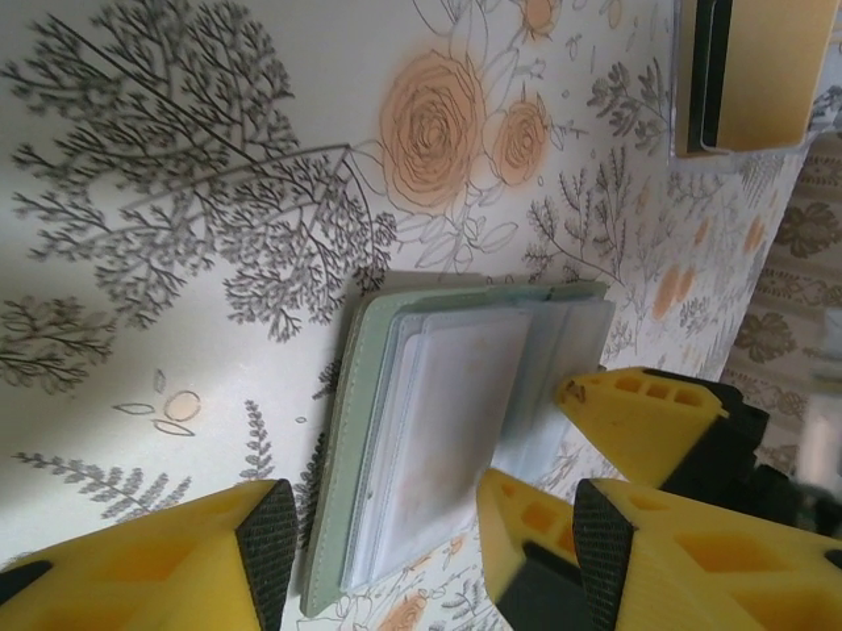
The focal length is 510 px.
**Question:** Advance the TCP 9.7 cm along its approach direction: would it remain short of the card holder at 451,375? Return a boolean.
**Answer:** false

